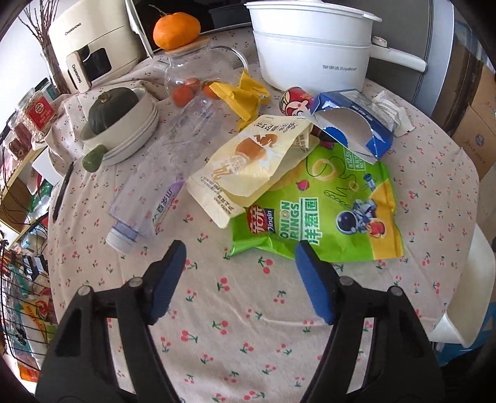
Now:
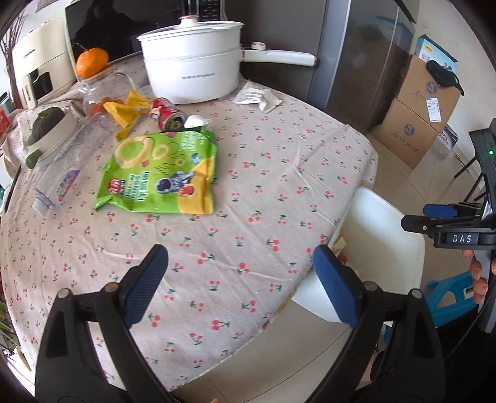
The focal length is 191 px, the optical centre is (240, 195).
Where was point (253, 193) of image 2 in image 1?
[423, 232]
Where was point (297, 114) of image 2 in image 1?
[425, 129]
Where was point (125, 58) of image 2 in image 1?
[214, 31]
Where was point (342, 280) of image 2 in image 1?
on the gripper
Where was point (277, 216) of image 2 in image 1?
[439, 258]
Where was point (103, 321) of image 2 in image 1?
on the gripper
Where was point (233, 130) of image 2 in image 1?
hidden
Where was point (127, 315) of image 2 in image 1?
on the gripper
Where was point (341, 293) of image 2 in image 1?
on the gripper
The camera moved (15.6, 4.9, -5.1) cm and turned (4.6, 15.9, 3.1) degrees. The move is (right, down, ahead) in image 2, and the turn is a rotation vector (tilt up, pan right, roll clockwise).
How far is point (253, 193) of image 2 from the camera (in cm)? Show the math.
Match in image 1: (423, 232)
Lens distortion: too large to triangulate
Estimated depth ~ 24.5 cm
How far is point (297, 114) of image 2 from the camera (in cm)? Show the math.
Match in image 1: (425, 129)
Lens distortion: too large to triangulate
Estimated depth ~ 36.3 cm
